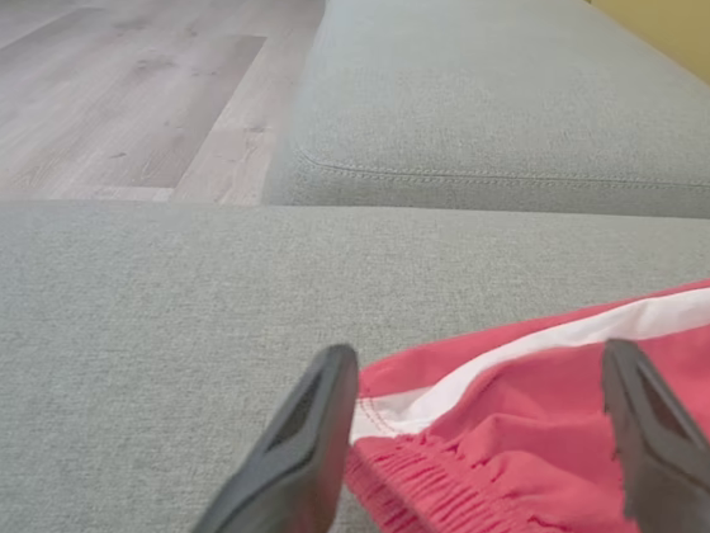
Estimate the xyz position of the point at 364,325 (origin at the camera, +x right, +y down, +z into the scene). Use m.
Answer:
(0.005, 0.026, 0.279)

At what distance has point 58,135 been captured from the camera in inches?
58.40

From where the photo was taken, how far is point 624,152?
55.3cm

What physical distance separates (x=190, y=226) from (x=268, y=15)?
2.474 meters

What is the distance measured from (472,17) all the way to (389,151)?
486 mm

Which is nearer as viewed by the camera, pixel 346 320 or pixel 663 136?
pixel 346 320

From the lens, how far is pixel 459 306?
0.956ft

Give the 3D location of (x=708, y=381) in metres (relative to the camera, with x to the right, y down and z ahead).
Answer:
(0.134, 0.044, 0.215)

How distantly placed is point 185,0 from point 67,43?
0.799 m

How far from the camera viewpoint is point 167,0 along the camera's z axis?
2771 millimetres

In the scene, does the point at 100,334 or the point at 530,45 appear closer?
the point at 100,334

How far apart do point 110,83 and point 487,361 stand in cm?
182.6

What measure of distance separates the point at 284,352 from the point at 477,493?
0.448 feet

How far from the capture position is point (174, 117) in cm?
160.9

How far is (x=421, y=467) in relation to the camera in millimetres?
156

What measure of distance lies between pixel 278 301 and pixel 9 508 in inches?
5.15

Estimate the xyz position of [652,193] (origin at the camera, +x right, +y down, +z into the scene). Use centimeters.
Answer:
(27.1, -6.9, 53.5)

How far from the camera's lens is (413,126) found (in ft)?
1.904

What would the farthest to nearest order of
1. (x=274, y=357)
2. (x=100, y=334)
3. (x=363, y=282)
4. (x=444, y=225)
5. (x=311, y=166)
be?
1. (x=311, y=166)
2. (x=444, y=225)
3. (x=363, y=282)
4. (x=100, y=334)
5. (x=274, y=357)

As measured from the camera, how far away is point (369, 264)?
13.01 inches

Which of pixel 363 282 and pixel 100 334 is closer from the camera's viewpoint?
pixel 100 334

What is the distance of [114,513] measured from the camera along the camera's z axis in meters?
0.204

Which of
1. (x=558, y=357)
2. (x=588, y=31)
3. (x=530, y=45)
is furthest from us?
(x=588, y=31)
